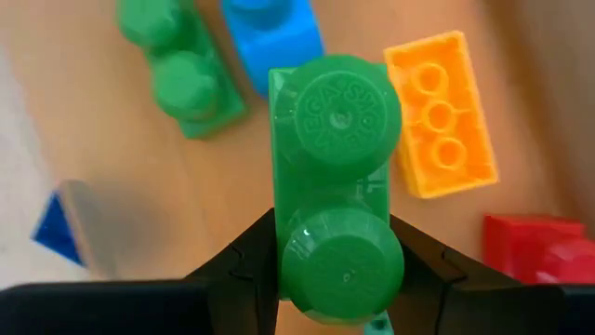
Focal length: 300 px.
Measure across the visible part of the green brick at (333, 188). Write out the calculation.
Real size ~ 3.0 cm
Edge pixels: (274, 192), (388, 186)
Size in pixels = sqrt((388 - 274)**2 + (192 - 186)**2) = 114 px
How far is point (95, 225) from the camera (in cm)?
16.3
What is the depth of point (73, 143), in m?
0.16
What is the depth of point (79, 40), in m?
0.16
